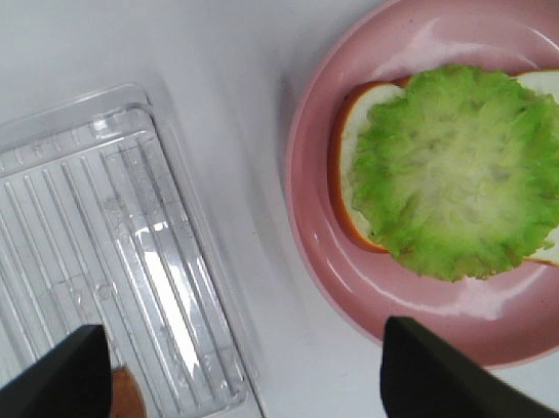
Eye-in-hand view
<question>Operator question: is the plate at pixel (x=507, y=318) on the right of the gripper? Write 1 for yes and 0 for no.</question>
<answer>1</answer>
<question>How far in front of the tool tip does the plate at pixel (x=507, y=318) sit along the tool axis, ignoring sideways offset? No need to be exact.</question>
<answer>Along where the gripper points, the separation between its tips and the plate at pixel (x=507, y=318) is 16 cm.</answer>
